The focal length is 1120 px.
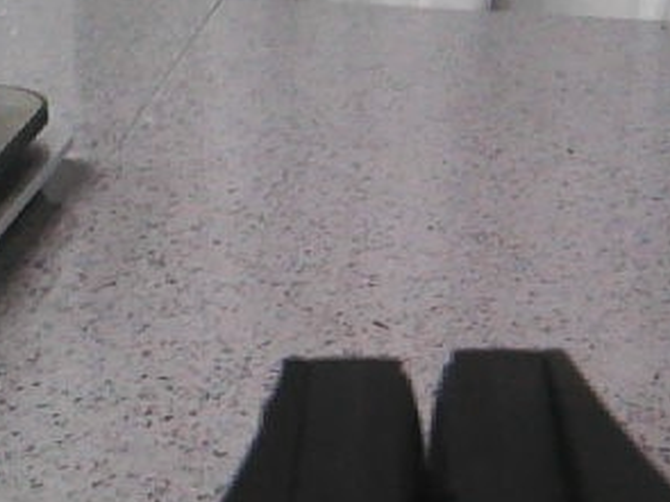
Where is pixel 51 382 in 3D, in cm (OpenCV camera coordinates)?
(-8.6, 3.9, 35.4)

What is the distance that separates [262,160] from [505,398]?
0.402 m

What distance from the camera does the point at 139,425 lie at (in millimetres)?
337

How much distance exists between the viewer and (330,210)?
0.458 metres

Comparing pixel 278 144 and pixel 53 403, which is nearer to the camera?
pixel 53 403

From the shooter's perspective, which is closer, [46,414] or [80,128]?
[46,414]

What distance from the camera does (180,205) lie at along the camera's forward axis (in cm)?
45.6

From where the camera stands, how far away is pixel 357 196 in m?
0.468

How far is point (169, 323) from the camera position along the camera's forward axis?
1.256 feet

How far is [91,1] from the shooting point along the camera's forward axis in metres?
0.686

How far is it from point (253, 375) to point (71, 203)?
0.138 metres

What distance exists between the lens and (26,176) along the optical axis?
422 mm

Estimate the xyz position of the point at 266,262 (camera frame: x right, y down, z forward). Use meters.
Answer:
(-0.025, 0.004, 0.419)

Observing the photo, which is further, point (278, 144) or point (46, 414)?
point (278, 144)

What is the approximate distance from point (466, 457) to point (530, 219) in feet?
1.211

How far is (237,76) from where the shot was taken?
1.918 feet

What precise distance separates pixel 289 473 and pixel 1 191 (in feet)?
1.121

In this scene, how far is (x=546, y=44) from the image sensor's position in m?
0.649

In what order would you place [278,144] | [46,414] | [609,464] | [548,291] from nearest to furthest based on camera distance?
[609,464] → [46,414] → [548,291] → [278,144]

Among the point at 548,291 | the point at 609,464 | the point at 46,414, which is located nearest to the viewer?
the point at 609,464

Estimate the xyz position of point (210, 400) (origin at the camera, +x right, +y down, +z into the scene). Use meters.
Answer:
(-0.037, 0.045, 0.347)

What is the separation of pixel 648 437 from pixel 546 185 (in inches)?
6.63
